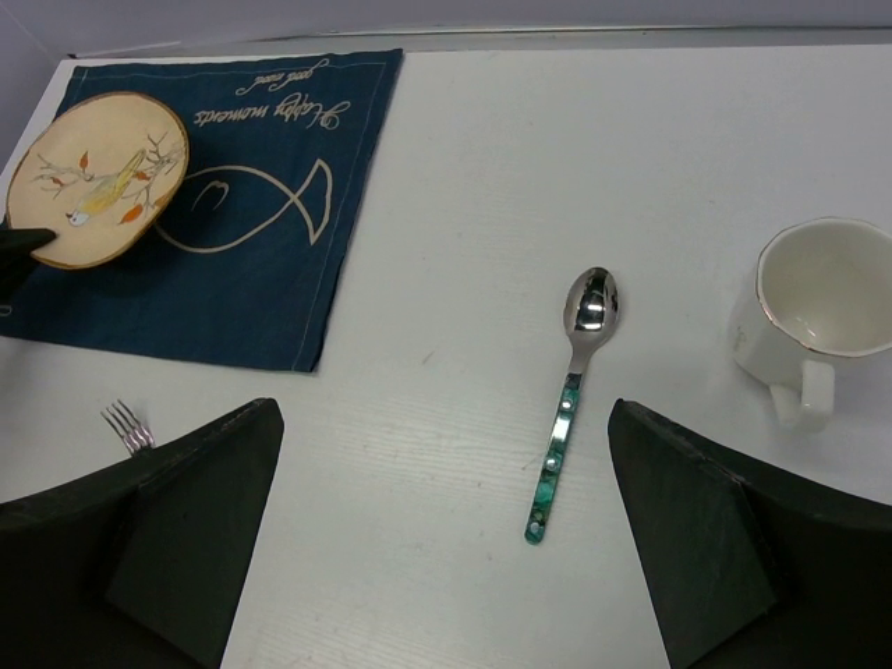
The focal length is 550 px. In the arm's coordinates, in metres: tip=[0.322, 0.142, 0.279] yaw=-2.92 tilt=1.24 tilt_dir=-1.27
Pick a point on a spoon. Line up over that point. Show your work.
Spoon: pixel (593, 300)
Spot straight below the gripper: (533, 495)
Offset right in the image ≈ 0.056 m
Offset up in the image ≈ 0.140 m
Image right, in the arm's axes = (cos(yaw), sin(yaw)) = (cos(-2.92), sin(-2.92)) = (-0.976, -0.220)
Image up, in the arm's axes = (-sin(yaw), cos(yaw)) = (0.220, -0.976)
Move = offset right × image right + offset up × image up = 0.056 × (-0.976, -0.220) + 0.140 × (0.220, -0.976) = (-0.024, -0.149) m
Target = tip + move = (0.322, 0.142) + (-0.024, -0.149) = (0.298, -0.007) m
Distance to move = √((-0.024)² + (-0.149)²) = 0.151 m
Lined up to begin with (within 0.02 m)? 0.151 ≥ 0.02, so no
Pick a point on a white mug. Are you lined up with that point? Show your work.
White mug: pixel (813, 310)
Spot straight below the gripper: (533, 495)
Offset right in the image ≈ 0.196 m
Offset up in the image ≈ 0.111 m
Image right, in the arm's axes = (cos(yaw), sin(yaw)) = (cos(-2.92), sin(-2.92)) = (-0.976, -0.220)
Image up, in the arm's axes = (-sin(yaw), cos(yaw)) = (0.220, -0.976)
Move = offset right × image right + offset up × image up = 0.196 × (-0.976, -0.220) + 0.111 × (0.220, -0.976) = (-0.167, -0.151) m
Target = tip + move = (0.322, 0.142) + (-0.167, -0.151) = (0.155, -0.009) m
Distance to move = √((-0.167)² + (-0.151)²) = 0.225 m
Lined up (within 0.02 m)? 0.225 ≥ 0.02, so no
